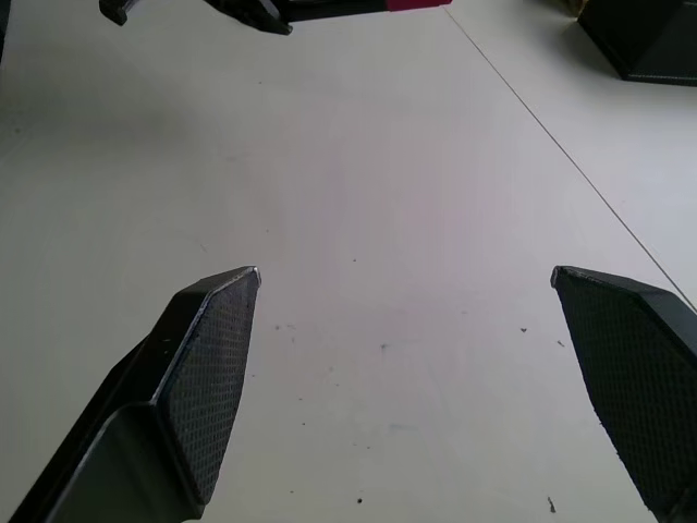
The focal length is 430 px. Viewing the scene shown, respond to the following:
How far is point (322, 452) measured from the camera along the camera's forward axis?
18.2 cm

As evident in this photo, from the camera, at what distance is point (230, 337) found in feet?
0.270

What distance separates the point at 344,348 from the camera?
212 millimetres

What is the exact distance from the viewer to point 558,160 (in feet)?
1.099

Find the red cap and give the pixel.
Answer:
(417,5)

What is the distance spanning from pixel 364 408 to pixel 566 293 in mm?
123

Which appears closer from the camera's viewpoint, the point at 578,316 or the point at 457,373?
the point at 578,316

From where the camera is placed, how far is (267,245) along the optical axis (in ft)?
0.801

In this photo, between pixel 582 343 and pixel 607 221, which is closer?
pixel 582 343

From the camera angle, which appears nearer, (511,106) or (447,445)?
(447,445)

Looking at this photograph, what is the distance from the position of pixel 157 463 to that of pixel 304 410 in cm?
13.5

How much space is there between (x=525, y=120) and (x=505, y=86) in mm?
54

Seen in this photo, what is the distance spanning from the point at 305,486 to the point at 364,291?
100mm

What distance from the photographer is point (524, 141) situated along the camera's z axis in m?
0.344

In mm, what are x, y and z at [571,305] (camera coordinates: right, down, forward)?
(51, 10, 95)

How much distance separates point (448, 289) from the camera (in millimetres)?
241

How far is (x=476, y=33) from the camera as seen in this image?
0.458 m

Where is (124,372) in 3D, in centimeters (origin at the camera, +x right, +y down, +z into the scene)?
(-3.1, 1.6, 6.1)
